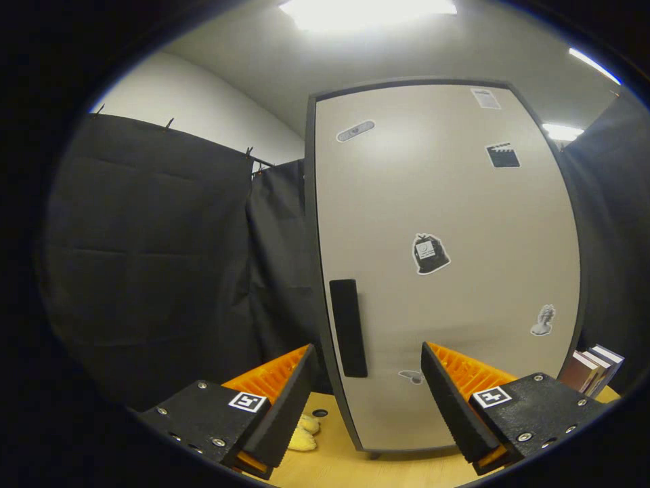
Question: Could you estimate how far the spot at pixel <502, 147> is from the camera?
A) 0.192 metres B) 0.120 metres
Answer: A

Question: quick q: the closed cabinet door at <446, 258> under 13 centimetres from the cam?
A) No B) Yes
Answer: A

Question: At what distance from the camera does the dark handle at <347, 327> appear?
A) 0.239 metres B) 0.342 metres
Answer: A

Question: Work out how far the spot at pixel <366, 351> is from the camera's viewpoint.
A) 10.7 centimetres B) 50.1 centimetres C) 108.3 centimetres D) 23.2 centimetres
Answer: D

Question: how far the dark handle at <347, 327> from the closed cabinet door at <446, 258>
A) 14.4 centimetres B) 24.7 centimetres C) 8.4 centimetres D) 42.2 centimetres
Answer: A

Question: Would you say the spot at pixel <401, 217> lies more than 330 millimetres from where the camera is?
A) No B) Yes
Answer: A

